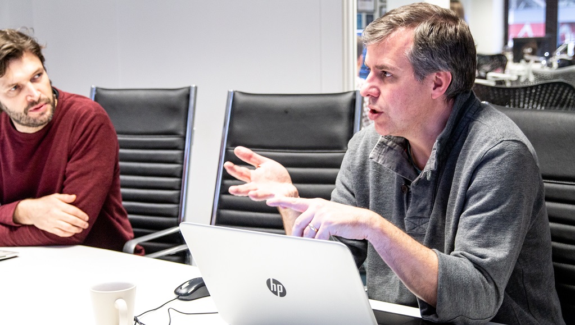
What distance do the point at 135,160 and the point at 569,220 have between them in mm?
1578

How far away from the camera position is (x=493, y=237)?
1.16 m

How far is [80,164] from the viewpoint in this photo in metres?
1.92

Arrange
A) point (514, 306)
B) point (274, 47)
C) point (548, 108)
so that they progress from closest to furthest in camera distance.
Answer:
1. point (514, 306)
2. point (548, 108)
3. point (274, 47)

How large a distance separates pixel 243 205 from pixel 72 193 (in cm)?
56

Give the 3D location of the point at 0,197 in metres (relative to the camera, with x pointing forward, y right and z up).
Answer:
(2.08, -1.00, -0.12)

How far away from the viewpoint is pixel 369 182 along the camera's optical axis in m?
1.51

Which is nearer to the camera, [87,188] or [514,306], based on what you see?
[514,306]

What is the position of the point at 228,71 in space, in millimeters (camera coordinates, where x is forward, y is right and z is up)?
(3588, -356, 549)

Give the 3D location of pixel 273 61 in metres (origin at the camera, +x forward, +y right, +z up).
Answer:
(3.47, -0.08, 0.59)

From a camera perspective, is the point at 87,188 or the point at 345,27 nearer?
the point at 87,188

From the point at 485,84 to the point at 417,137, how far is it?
1.85 m

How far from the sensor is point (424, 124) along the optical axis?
1376mm

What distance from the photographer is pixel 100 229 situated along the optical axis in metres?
2.04

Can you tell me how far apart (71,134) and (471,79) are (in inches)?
51.4

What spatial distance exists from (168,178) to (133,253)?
1.19 feet

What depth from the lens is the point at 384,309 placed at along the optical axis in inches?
46.4

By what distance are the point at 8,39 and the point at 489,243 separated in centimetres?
166

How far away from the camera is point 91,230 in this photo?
2029mm

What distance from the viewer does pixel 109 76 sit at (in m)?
3.95

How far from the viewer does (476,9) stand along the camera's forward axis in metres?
3.06

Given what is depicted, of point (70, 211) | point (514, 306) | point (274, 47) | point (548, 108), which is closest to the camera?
point (514, 306)

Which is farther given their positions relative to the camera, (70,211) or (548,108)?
(548,108)
